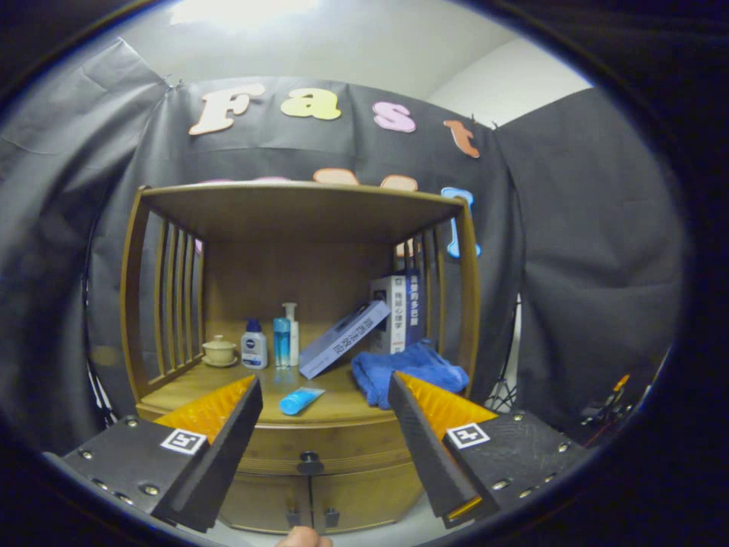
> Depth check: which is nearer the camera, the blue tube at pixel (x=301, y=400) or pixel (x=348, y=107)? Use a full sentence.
Looking at the blue tube at pixel (x=301, y=400) and pixel (x=348, y=107), what sits nearer the lens is the blue tube at pixel (x=301, y=400).
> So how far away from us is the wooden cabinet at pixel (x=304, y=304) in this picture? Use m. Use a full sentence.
The wooden cabinet at pixel (x=304, y=304) lies at roughly 0.655 metres from the camera.
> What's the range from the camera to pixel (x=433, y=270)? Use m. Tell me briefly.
In camera coordinates, pixel (x=433, y=270) has a depth of 0.538 metres.
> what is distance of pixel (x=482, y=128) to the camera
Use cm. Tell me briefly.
The range from the camera to pixel (x=482, y=128) is 104.9 centimetres.
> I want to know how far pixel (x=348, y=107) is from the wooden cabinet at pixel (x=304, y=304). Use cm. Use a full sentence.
Pixel (x=348, y=107) and the wooden cabinet at pixel (x=304, y=304) are 85.2 centimetres apart.
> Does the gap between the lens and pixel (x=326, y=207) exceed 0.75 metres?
No
